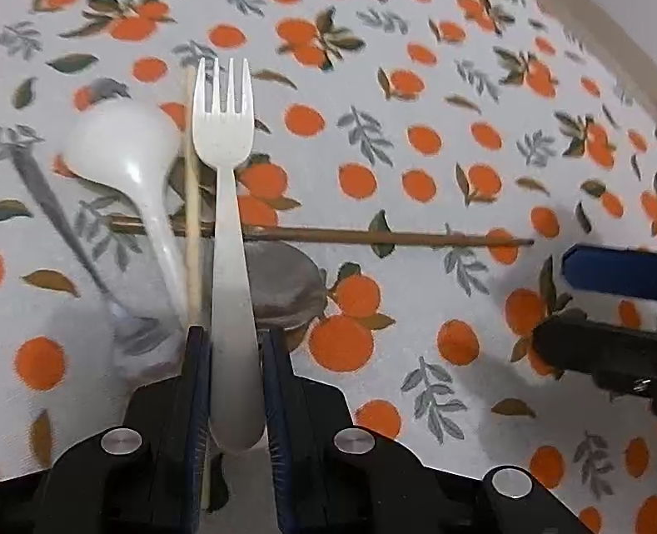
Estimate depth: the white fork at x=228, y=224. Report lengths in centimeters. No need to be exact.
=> 15 centimeters
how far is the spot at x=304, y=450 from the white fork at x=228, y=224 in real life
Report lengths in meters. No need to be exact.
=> 0.09 meters
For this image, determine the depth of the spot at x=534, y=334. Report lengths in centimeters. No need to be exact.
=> 15 centimeters
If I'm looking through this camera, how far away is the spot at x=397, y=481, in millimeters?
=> 76 millimeters
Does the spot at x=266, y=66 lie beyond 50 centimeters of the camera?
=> no
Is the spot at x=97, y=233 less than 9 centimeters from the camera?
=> no
